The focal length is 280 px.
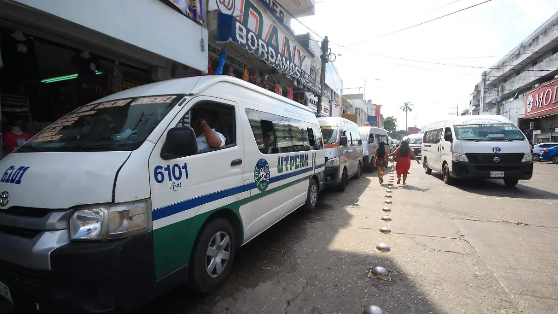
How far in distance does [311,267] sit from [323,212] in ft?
8.67

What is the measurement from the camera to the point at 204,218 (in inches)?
104

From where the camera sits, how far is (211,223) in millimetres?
2748

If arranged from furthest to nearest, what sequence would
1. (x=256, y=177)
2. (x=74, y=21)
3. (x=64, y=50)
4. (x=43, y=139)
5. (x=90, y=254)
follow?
(x=64, y=50) > (x=74, y=21) > (x=256, y=177) > (x=43, y=139) > (x=90, y=254)

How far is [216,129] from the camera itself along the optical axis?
3.17 m

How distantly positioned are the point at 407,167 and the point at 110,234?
29.9 ft

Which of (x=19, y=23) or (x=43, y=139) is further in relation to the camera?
(x=19, y=23)

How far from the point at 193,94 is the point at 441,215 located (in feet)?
18.0

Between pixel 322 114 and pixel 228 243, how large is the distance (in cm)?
1456

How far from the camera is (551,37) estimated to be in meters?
23.9

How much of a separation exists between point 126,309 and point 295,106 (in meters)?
4.24

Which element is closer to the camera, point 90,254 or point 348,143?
point 90,254

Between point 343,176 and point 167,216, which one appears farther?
point 343,176

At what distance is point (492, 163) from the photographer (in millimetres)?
7746

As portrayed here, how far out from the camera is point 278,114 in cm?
446

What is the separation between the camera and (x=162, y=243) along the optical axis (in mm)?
2189

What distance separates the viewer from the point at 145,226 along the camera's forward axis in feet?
6.73

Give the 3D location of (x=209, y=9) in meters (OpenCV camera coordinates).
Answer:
(-1.82, -3.90, 7.37)

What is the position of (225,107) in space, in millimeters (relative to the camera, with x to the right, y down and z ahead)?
(-612, -567, 3180)

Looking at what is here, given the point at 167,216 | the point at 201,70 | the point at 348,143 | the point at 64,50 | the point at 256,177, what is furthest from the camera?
the point at 348,143

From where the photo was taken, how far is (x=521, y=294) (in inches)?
113

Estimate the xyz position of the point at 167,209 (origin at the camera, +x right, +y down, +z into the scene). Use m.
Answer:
(-0.89, 0.42, 2.24)

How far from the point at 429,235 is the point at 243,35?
6.41 meters
